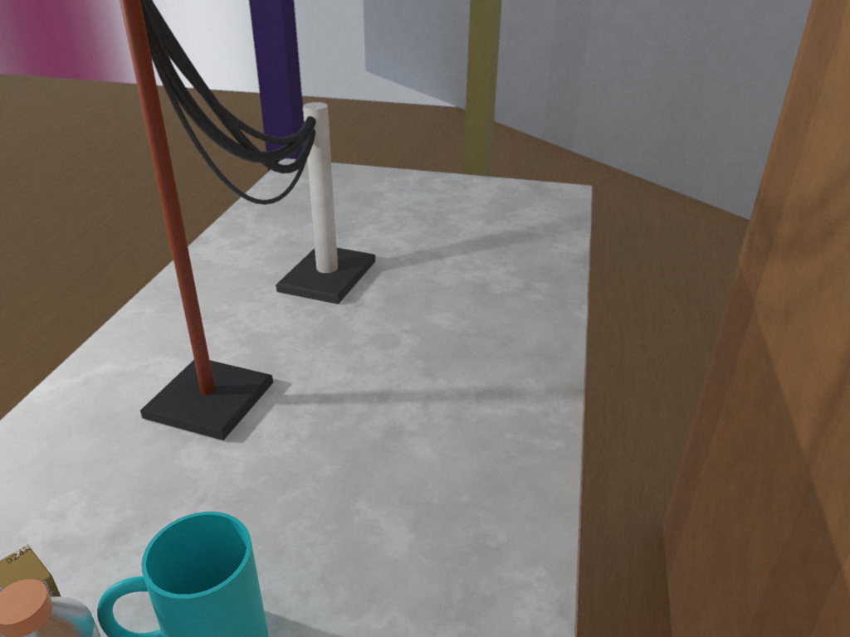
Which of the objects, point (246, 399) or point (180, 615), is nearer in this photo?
point (180, 615)

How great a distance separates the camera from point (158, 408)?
73.4 cm

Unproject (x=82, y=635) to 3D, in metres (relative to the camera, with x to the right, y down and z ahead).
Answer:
(-0.209, 0.194, 0.432)

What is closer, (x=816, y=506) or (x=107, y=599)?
(x=107, y=599)

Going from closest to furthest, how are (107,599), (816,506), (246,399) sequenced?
(107,599) < (246,399) < (816,506)

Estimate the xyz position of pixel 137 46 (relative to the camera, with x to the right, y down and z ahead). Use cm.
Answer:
(-22.8, -21.5, 56.0)

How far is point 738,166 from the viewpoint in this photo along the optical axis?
3147mm

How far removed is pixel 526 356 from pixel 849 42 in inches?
22.90

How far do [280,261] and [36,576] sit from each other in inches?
24.66

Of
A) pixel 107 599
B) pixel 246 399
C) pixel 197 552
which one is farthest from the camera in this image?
pixel 246 399

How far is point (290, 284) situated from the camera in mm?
949

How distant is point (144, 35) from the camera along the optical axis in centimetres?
56.0

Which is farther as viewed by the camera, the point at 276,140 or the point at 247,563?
the point at 276,140

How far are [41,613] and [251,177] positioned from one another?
3.325m

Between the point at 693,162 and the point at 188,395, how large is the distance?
309.1 centimetres

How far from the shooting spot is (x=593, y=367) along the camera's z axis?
2.249 metres

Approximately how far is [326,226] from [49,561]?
1.672 feet

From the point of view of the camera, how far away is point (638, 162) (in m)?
3.577

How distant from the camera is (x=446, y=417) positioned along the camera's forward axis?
75.0 centimetres

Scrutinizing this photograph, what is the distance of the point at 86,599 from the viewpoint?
22.14 inches

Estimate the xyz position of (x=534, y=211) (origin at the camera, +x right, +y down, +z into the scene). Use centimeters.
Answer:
(18.5, -17.9, 119.0)

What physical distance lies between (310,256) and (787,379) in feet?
2.259

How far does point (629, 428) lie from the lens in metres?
2.008
